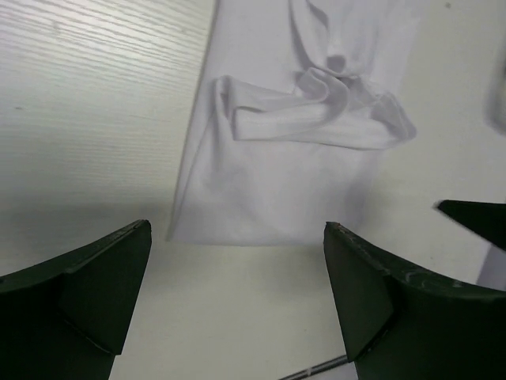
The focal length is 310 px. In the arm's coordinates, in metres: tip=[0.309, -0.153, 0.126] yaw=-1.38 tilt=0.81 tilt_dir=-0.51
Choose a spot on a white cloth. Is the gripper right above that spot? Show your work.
White cloth: pixel (297, 112)
Where the gripper would land: (159, 178)
Gap right in the picture: about 0.134 m
Gap up in the picture: about 0.045 m
Picture right, in the arm's axes = (cos(yaw), sin(yaw)) = (cos(-1.38), sin(-1.38)) = (0.190, -0.982)
Picture up, in the arm's axes = (-sin(yaw), cos(yaw)) = (0.982, 0.190)
Move = gap right * picture right + gap up * picture up = 0.134 * (0.190, -0.982) + 0.045 * (0.982, 0.190) = (0.070, -0.123) m
New position = tip + move = (0.309, -0.153) + (0.070, -0.123) = (0.379, -0.276) m
Distance to move = sqrt(0.070^2 + (-0.123)^2) = 0.142 m
Lined up (within 0.02 m)? 0.142 >= 0.02, so no
